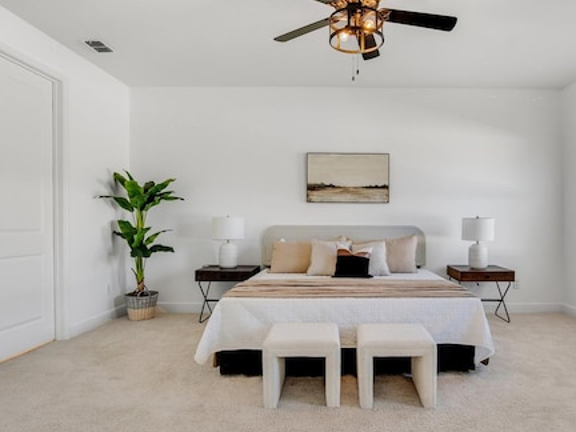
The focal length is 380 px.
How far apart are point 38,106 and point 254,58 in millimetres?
2060

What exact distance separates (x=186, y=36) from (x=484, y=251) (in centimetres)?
388

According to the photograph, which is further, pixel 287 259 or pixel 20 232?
pixel 287 259

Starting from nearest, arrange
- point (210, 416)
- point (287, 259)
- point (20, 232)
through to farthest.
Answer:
point (210, 416)
point (20, 232)
point (287, 259)

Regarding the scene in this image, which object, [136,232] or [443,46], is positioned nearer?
[443,46]

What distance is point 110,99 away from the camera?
16.0 ft

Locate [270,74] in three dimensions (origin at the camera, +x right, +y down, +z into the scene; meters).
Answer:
(-0.18, -1.66, 4.55)

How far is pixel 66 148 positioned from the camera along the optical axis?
13.6 ft

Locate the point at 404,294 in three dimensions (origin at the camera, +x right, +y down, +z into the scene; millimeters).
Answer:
(965, 641, 3025)

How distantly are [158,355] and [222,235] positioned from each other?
1528 mm

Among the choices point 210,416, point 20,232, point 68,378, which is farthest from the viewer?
point 20,232

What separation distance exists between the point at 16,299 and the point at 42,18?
2.42m

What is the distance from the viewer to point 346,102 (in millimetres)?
4896

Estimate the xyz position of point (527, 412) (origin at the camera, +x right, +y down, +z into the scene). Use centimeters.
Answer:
(147, 121, 215)

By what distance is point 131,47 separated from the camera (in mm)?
4000

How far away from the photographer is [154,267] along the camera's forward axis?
521 cm

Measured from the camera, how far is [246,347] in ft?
9.61

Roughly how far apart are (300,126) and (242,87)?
90 centimetres

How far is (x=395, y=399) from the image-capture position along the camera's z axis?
2435 mm

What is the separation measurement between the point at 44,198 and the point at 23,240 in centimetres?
47

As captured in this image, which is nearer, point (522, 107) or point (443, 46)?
point (443, 46)

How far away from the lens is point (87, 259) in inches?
176

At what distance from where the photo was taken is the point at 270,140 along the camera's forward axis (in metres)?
5.03
